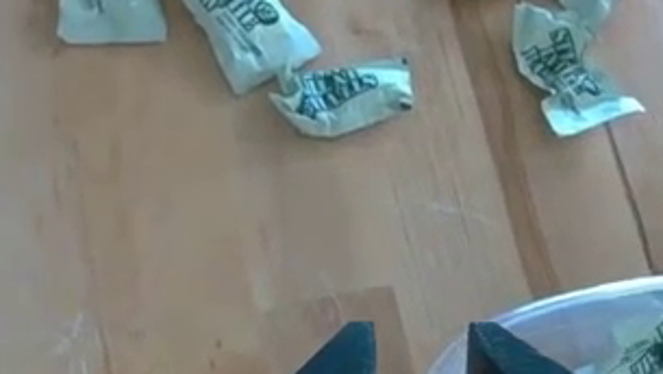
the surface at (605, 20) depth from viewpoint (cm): 25.8
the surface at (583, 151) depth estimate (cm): 24.1
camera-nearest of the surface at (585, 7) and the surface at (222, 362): surface at (222, 362)
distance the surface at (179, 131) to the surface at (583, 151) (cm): 13.5
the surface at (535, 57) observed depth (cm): 24.4
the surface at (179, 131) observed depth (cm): 22.9
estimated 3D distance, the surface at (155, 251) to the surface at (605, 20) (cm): 17.7
